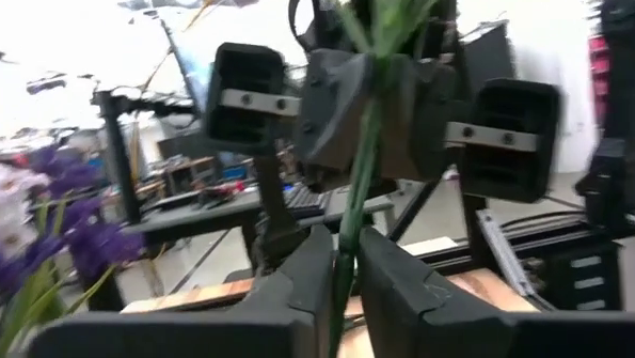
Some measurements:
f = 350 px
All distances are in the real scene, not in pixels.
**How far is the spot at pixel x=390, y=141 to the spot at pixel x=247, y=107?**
0.091 meters.

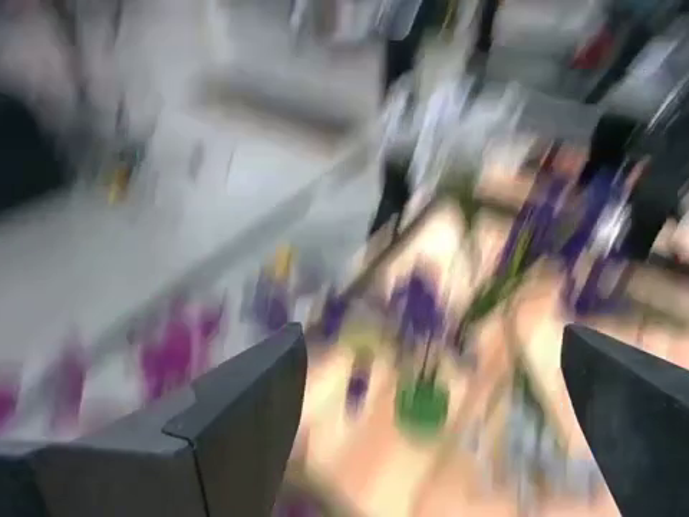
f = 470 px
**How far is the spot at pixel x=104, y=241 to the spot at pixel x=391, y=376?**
2.084 meters.

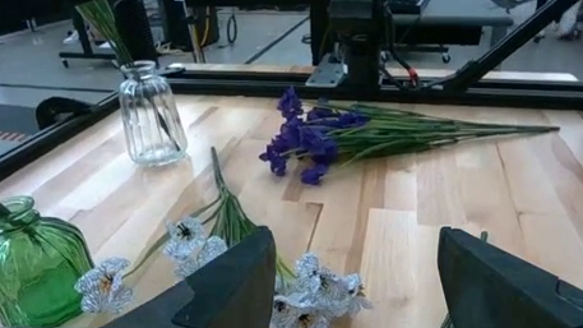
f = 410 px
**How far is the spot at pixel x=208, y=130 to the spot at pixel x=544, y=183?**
0.407 meters.

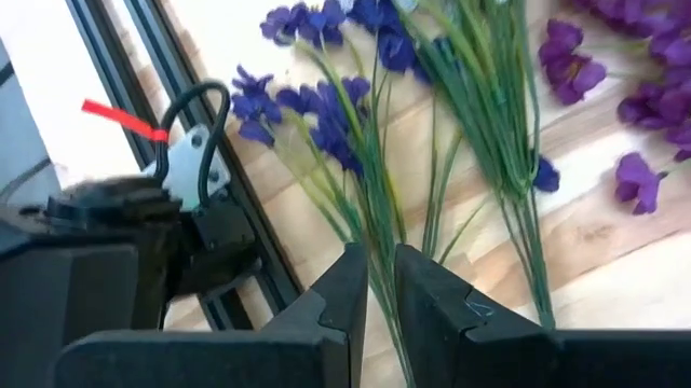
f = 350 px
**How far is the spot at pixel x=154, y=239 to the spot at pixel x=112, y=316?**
0.032 meters.

